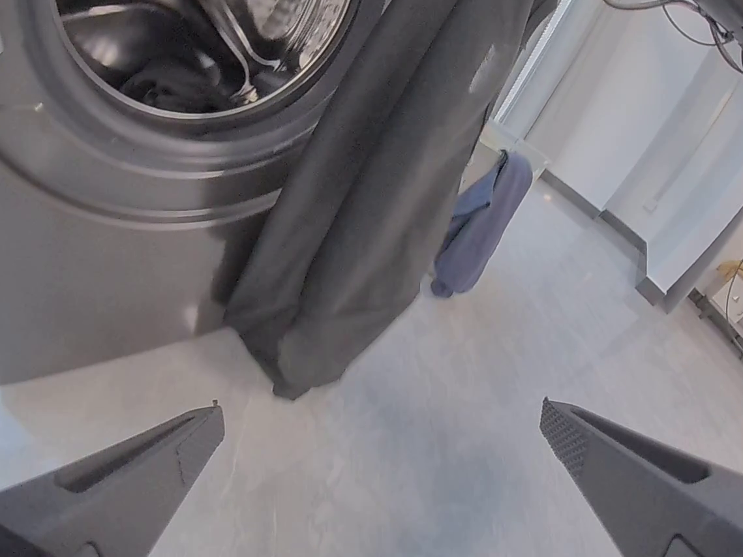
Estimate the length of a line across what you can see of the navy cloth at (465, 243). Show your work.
Physical size ≈ 35.2 cm
Edges: (437, 295), (516, 153)
Apparent size = √((516 − 437)² + (295 − 153)²) = 162 px
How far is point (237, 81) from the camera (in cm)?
54.1
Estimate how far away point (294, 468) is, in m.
0.388
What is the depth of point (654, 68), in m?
1.607
